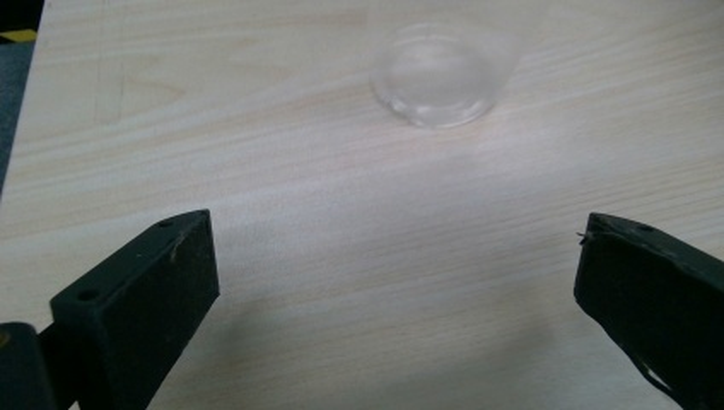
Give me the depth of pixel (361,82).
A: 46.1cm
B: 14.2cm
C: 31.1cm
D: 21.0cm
B: 14.2cm
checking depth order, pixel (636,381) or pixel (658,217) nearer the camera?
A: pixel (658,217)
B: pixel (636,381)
B: pixel (636,381)
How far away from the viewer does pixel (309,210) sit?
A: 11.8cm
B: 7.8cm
A: 11.8cm
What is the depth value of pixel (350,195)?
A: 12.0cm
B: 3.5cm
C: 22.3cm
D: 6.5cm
A: 12.0cm
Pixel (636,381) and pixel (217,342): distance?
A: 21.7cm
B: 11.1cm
B: 11.1cm
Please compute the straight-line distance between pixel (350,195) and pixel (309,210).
1.4cm
